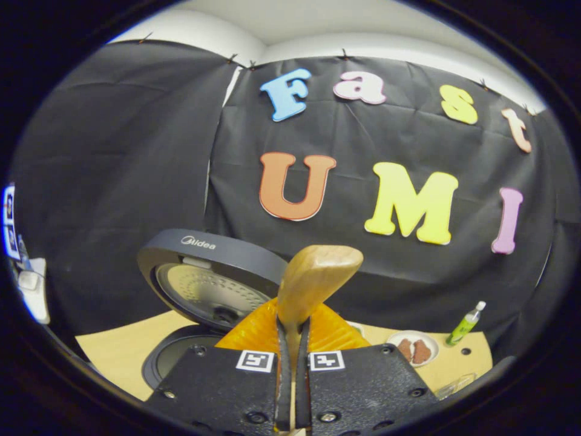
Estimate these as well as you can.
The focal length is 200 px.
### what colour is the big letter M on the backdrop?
The letter M is yellow.

### So how far is the spot at pixel 394,108 from the spoon at 315,281, in cm? Round it. Answer in JSON.
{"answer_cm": 89}

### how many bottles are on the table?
Just one.

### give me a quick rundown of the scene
A gripper with black jaws is holding a wooden utensil over a light wood table. An open Midea cooker sits on the left, with a plate of brown food and a green bottle on the right. Behind it all is a black cloth backdrop with colourful letters spelling Fast UMI.

